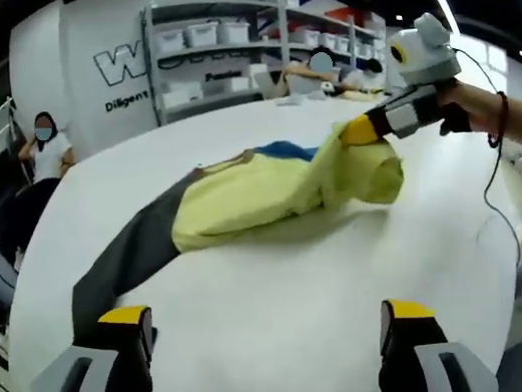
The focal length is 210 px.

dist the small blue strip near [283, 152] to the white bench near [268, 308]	32.8 cm
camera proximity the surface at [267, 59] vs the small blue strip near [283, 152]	The small blue strip near [283, 152]
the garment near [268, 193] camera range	31.8 cm
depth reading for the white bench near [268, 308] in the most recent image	17.2 cm
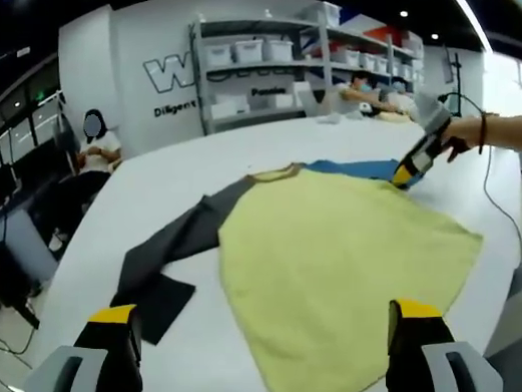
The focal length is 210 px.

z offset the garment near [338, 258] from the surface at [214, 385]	11.5 cm
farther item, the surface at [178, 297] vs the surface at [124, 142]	The surface at [124, 142]
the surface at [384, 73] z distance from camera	261.9 cm
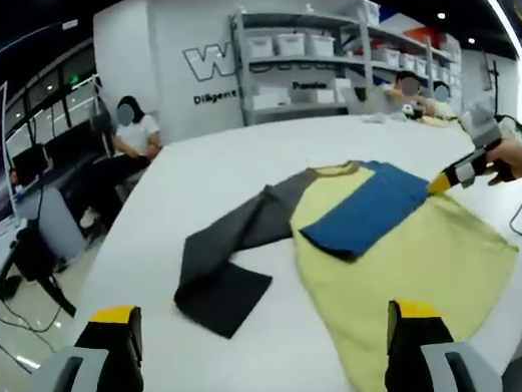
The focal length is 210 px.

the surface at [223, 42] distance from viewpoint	211.7 cm
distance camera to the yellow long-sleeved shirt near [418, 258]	21.1 cm
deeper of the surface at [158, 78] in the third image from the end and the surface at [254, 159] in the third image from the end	The surface at [158, 78] in the third image from the end
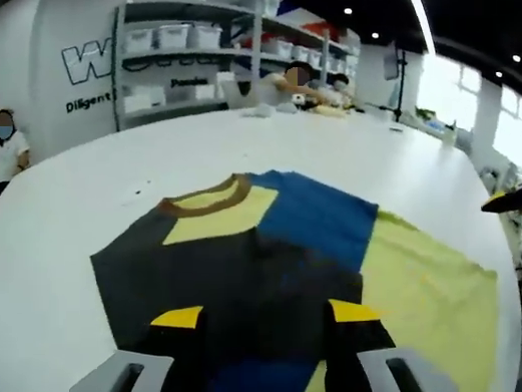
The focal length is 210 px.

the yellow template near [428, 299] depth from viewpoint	14.5 cm
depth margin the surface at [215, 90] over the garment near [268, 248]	190.7 cm
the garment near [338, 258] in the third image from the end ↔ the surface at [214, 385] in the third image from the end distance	19.6 cm
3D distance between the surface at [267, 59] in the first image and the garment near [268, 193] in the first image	305.6 cm
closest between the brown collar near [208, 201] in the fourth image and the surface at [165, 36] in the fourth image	The brown collar near [208, 201] in the fourth image
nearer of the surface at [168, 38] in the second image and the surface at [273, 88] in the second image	The surface at [168, 38] in the second image
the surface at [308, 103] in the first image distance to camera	98.7 cm
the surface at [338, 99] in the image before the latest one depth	225.3 cm
